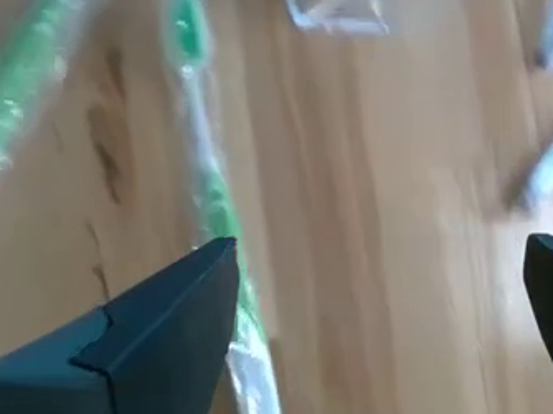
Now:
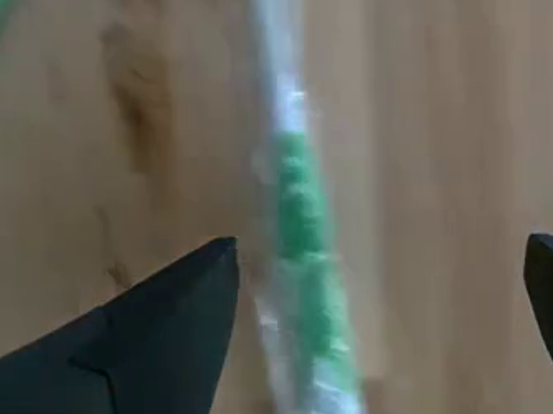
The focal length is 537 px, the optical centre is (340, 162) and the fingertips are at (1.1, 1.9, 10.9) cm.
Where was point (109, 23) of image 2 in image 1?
[92, 104]
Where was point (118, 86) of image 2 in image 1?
[97, 143]
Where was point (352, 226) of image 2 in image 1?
[252, 230]
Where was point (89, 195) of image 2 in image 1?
[80, 216]
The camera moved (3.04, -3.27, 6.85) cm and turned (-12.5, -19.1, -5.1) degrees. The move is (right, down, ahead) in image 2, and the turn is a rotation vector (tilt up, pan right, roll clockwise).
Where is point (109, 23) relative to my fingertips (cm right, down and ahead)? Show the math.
Same point in image 1: (92, 104)
Lens distortion: small
Corrected for the turn = (92, 104) rotated by (12.5, 19.1, 5.1) degrees = (291, -23)
Disparity in x = 291 - 109 = 182 px
Pixels from centre = 291 - 340 = -49 px
Depth = (focal length · move right - pixels from centre · move ahead) / disparity = (537 · 3.04 - (-49) · 6.85) / 182 = (1632.48 - (-335.65)) / 182 = 1968.13 / 182 = 10.8 cm
Right of the camera = (x - centre x) · depth / focal length = (109 - 340) · 10.8 / 537 = -4.6 cm
Down from the camera = (y - centre y) · depth / focal length = (23 - 162) · 10.8 / 537 = -2.8 cm
Offset = (right, down, depth) - fingertips = (-4.6, -2.8, 10.8) - (1.1, 1.9, 10.9) = (-5.7, -4.7, -0.1) cm
Would closing now pinch that exact spot? no
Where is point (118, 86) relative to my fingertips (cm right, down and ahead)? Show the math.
Same point in image 1: (97, 143)
Lens distortion: small
Corrected for the turn = (97, 143) rotated by (12.5, 19.1, 5.1) degrees = (294, 16)
Disparity in x = 294 - 118 = 176 px
Pixels from centre = 294 - 340 = -46 px
Depth = (focal length · move right - pixels from centre · move ahead) / disparity = (537 · 3.04 - (-46) · 6.85) / 176 = (1632.48 - (-315.1)) / 176 = 1947.58 / 176 = 11.1 cm
Right of the camera = (x - centre x) · depth / focal length = (118 - 340) · 11.1 / 537 = -4.6 cm
Down from the camera = (y - centre y) · depth / focal length = (86 - 162) · 11.1 / 537 = -1.6 cm
Offset = (right, down, depth) - fingertips = (-4.6, -1.6, 11.1) - (1.1, 1.9, 10.9) = (-5.7, -3.5, 0.2) cm
Would closing now pinch that exact spot? no
